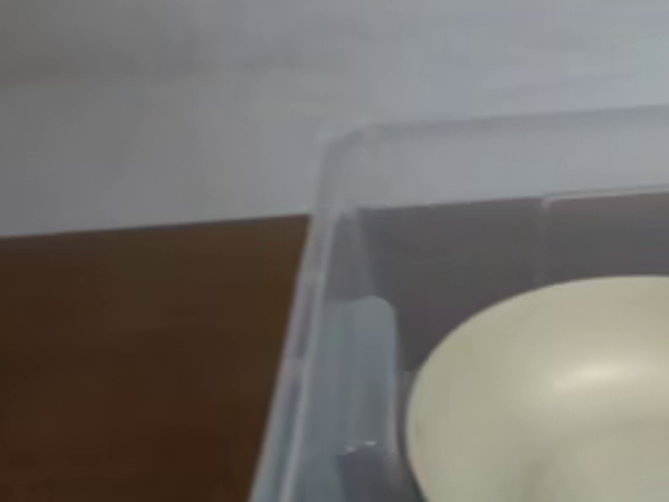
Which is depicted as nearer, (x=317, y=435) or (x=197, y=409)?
(x=317, y=435)

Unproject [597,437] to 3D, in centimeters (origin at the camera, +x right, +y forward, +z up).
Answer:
(10.9, 34.0, -7.8)

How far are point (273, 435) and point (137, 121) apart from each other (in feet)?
1.520

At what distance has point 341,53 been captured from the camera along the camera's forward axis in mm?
597

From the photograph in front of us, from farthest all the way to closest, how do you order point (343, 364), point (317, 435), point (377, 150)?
point (377, 150) → point (343, 364) → point (317, 435)

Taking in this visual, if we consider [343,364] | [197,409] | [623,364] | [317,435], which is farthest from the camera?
[197,409]

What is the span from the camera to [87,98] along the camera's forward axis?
632 mm

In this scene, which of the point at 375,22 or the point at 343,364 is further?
the point at 375,22

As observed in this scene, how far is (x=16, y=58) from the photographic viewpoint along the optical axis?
626 millimetres

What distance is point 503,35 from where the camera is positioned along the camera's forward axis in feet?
1.895

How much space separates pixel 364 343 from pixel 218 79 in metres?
0.358

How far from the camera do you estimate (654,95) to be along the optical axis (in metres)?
0.583

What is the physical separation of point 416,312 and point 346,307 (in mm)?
126

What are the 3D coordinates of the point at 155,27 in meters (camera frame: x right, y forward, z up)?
(-0.119, 0.605, 0.152)

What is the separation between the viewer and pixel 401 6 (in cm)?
57.7

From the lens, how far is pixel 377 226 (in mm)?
407

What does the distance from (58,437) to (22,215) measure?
0.276 m

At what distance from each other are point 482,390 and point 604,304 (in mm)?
74

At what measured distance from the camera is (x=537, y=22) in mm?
571

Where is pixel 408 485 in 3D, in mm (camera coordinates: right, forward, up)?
(24, 269, -74)

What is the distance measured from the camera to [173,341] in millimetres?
516

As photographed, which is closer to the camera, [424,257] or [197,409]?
[424,257]

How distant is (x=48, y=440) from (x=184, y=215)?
25.0cm
